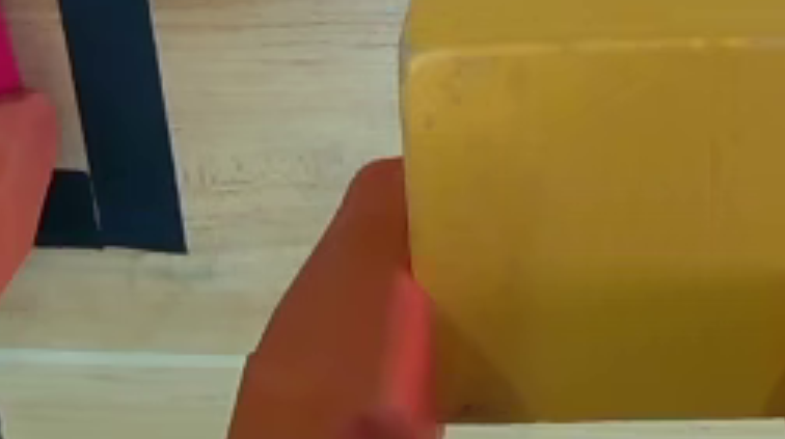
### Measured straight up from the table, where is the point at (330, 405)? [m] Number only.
0.155

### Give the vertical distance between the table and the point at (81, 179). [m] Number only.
0.000

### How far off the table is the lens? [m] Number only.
0.236

